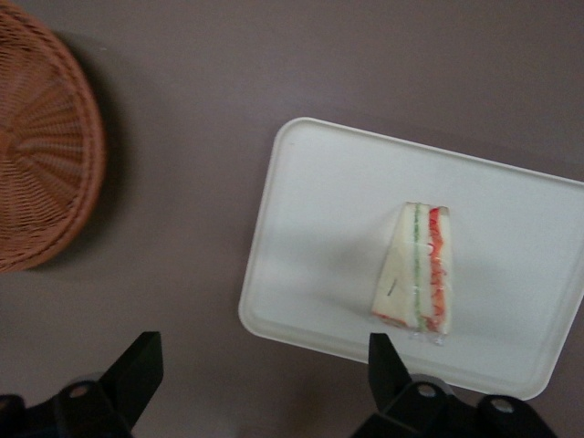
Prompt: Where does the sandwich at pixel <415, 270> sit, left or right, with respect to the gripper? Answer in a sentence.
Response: Compared with the jaws, the sandwich at pixel <415, 270> is off to the right.

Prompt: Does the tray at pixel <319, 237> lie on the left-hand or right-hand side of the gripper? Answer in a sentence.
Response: In the photo, the tray at pixel <319, 237> is found to the right of the gripper.

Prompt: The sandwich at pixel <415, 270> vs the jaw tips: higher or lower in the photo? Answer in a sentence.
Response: The sandwich at pixel <415, 270> is higher in the photo.

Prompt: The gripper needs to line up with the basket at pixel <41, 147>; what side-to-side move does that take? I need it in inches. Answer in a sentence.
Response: The lateral offset of the basket at pixel <41, 147> from the gripper fingertips is 11.1 inches to the left.

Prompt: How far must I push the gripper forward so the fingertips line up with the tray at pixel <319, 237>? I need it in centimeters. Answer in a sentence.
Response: The forward distance from the fingertips along the tool axis to the tray at pixel <319, 237> is 25.4 centimeters.

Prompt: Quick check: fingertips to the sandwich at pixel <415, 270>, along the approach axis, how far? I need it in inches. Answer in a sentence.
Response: The forward offset of the sandwich at pixel <415, 270> from the gripper's fingertips along the gripper's axis is 7.9 inches.

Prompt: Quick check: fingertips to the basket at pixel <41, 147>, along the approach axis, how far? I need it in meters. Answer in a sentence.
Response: The approach depth from the fingertips to the basket at pixel <41, 147> is about 0.269 meters.

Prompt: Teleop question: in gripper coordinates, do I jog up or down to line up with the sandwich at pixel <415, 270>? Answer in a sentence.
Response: In the end effector's frame, the vertical direction toward the sandwich at pixel <415, 270> is down.

